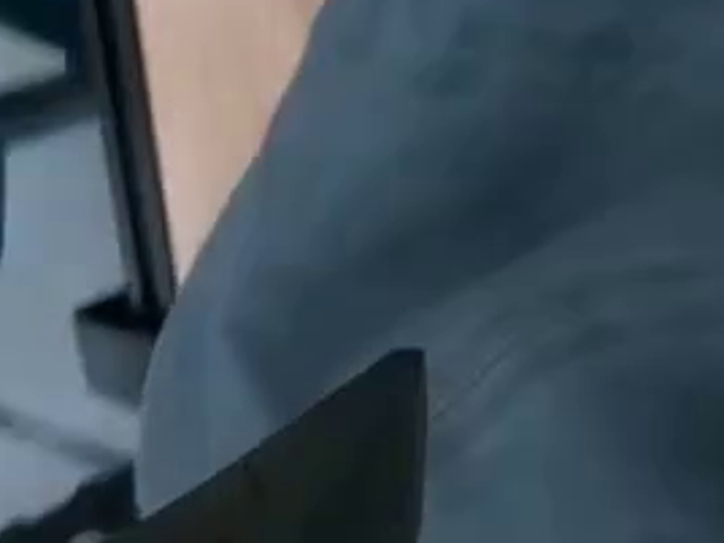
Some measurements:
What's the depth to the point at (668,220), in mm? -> 129mm
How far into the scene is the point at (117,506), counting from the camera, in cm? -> 41.0cm
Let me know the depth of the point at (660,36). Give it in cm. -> 13.2cm
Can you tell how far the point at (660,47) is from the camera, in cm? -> 13.2cm
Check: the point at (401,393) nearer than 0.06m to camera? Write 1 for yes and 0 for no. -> 0
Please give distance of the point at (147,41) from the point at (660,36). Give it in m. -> 0.129m
